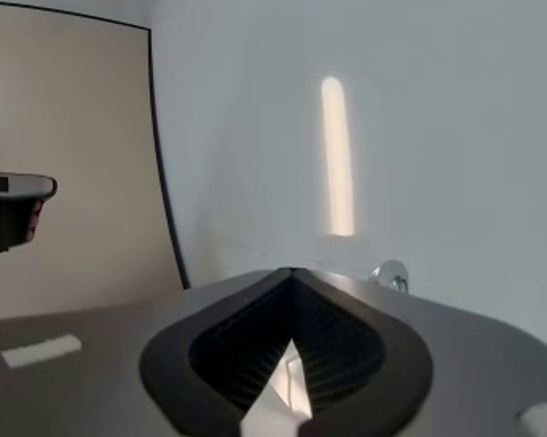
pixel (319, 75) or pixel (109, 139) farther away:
Pixel (109, 139)
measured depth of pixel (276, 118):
491 mm
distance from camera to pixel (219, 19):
532 mm
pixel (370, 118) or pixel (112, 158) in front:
Pixel (370, 118)
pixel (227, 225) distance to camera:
697 mm
